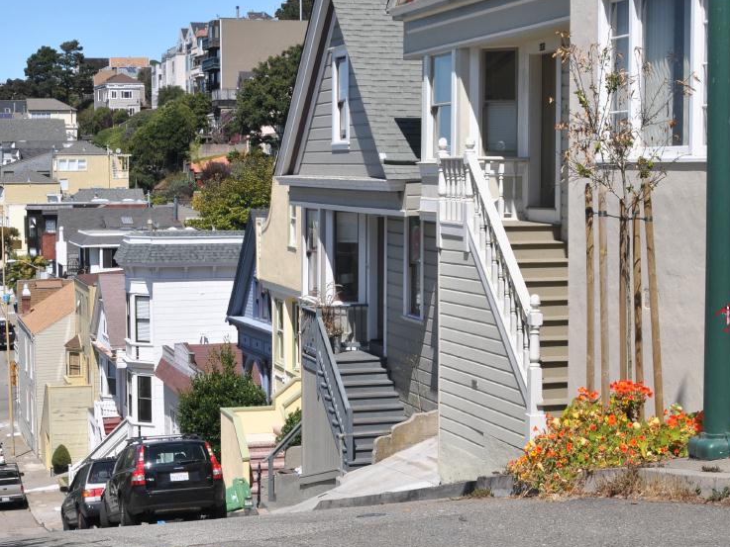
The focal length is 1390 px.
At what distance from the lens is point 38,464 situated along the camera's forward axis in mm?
58632

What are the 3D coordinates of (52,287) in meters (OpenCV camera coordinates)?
(-16.73, 0.74, 73.33)

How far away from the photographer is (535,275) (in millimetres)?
16994

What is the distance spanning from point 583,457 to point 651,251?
2.30 metres

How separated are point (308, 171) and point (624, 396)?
14.5 meters

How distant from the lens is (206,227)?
67755mm

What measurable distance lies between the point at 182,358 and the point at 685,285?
28.2m

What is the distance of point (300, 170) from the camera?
2701cm

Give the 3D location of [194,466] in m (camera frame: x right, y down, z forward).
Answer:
(-2.57, 2.92, 20.82)

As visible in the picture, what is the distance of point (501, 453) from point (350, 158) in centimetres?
990

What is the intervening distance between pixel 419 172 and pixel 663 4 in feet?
26.4

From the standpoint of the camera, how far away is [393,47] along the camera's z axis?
24.4m

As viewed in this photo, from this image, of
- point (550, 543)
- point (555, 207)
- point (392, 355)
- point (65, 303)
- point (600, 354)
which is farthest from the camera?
point (65, 303)

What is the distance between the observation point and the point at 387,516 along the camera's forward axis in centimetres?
1171

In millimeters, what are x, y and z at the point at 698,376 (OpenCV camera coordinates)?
(3184, 986, 13448)

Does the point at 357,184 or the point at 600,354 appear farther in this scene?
the point at 357,184

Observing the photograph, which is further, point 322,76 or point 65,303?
point 65,303

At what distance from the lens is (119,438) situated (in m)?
46.6

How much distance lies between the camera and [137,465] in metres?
20.8

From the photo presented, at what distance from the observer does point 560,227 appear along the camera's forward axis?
1778cm

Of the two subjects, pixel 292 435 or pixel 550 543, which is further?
pixel 292 435

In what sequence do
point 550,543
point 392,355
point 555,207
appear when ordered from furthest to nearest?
1. point 392,355
2. point 555,207
3. point 550,543

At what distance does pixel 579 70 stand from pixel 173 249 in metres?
30.8
